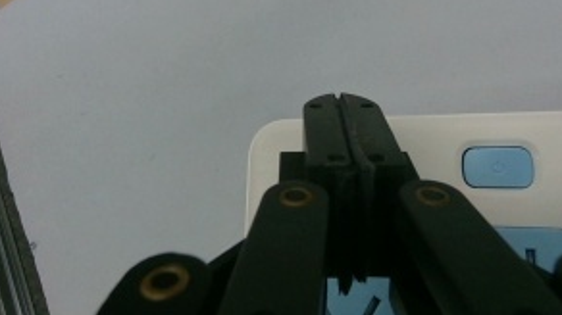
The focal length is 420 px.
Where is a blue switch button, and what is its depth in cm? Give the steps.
Location: (497, 166)
Opposite edges: (497, 146), (497, 187)
Apparent size = 187 - 146 = 41 px
Physical size ≈ 1.1 cm
Distance from the camera = focal length · physical size / apparent size = 420 · 1.1 / 41 = 11.3 cm
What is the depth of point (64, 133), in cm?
19.3
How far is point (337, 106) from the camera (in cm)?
11.3
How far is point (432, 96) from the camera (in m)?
0.154
